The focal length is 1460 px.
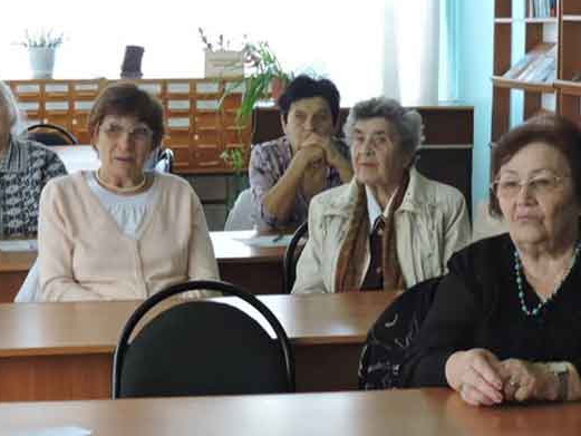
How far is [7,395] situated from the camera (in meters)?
3.47

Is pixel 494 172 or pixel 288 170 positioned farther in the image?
pixel 288 170

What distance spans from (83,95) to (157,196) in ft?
15.0

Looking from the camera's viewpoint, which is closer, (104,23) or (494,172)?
(494,172)

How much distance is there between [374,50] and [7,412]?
734cm

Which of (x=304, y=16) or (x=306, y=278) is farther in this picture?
(x=304, y=16)

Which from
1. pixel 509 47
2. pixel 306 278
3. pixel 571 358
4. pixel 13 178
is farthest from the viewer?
pixel 509 47

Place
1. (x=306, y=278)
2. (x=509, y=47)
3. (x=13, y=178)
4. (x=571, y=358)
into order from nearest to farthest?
(x=571, y=358), (x=306, y=278), (x=13, y=178), (x=509, y=47)

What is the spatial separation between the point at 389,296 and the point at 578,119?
3.40 metres

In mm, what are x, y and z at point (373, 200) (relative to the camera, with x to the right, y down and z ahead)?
(238, -51, 4218)

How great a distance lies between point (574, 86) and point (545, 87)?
62 cm

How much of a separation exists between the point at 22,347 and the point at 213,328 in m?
0.47

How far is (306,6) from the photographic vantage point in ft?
31.8

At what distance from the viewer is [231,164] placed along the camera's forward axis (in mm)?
8694

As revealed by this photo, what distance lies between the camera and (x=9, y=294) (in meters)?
4.69

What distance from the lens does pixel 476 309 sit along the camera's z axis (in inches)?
115

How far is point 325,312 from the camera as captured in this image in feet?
12.2

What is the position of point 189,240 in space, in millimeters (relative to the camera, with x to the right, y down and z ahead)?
(-294, 65, 4217)

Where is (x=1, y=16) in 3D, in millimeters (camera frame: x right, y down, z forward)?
(-1850, -1293, 9322)

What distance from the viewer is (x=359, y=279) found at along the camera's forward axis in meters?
4.18

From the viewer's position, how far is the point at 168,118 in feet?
28.4

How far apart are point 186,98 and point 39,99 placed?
877 millimetres

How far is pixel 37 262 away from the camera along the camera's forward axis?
4.20 metres
